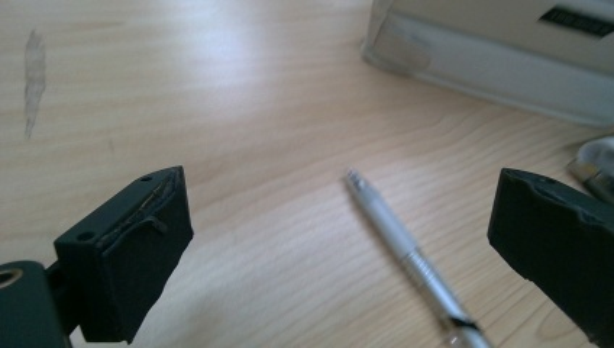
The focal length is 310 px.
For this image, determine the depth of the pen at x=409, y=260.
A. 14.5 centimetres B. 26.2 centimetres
A
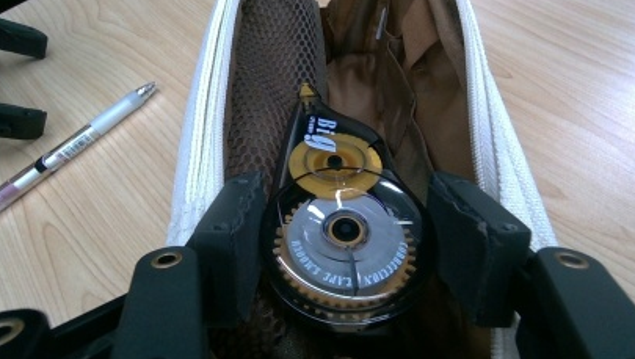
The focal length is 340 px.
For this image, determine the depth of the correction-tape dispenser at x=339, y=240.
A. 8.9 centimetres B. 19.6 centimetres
A
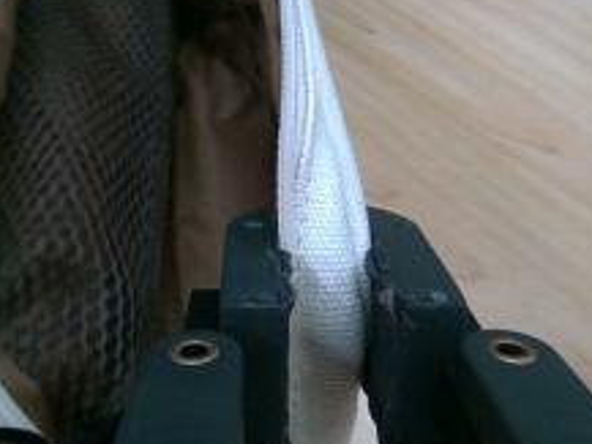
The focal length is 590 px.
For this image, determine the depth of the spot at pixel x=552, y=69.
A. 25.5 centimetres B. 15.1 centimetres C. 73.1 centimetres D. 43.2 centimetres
A
